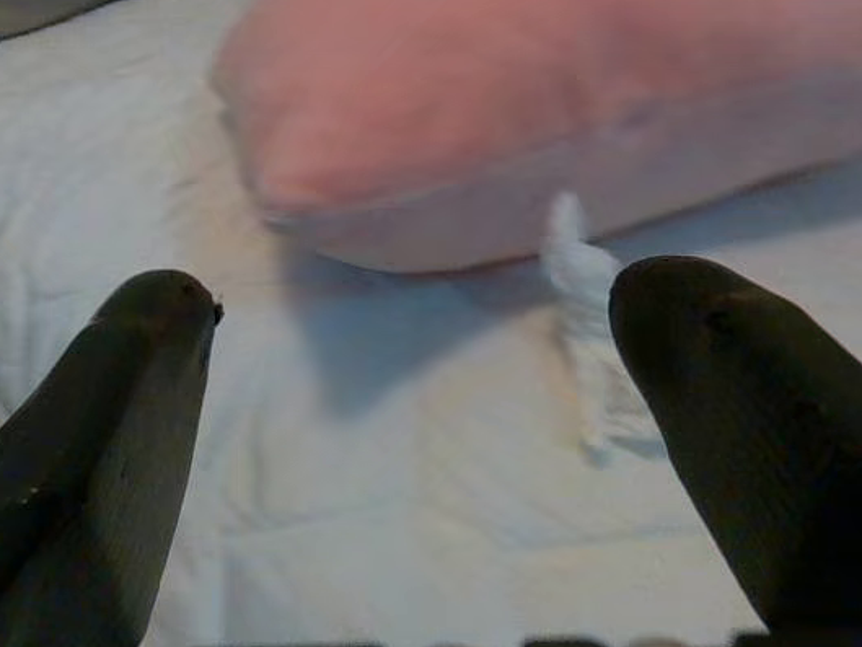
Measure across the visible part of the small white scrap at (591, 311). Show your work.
True span ≈ 9.8 cm
Edge pixels: (563, 195), (622, 439)
Span in pixels = √((622 - 563)² + (439 - 195)²) = 251 px
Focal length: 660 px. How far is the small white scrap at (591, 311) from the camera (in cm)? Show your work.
Distance = focal length · true span / span in pixels = 660 · 9.8 / 251 = 25.8 cm
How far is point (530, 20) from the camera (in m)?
0.248
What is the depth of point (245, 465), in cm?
27.7
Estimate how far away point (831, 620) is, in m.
0.065
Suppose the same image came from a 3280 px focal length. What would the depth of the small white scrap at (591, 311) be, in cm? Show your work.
Distance = focal length · true span / span in pixels = 3280 · 9.8 / 251 = 128.1 cm
